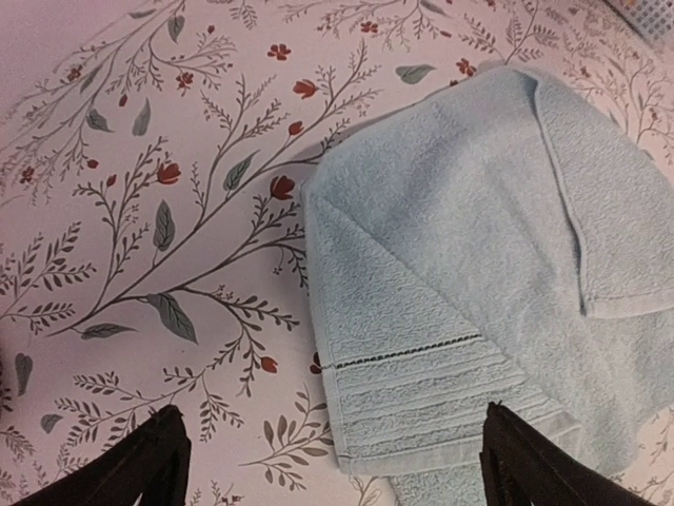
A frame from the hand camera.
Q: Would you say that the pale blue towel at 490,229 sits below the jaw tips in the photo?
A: No.
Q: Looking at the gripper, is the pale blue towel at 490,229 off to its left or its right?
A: To grasp the pale blue towel at 490,229, the jaws have to slide right.
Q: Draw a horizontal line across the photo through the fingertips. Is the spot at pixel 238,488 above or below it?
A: In the photo, the spot at pixel 238,488 is below the fingertips.
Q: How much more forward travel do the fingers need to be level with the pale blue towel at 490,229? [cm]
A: Along the tool axis, the pale blue towel at 490,229 sits beyond the tool tip by 13.7 centimeters.
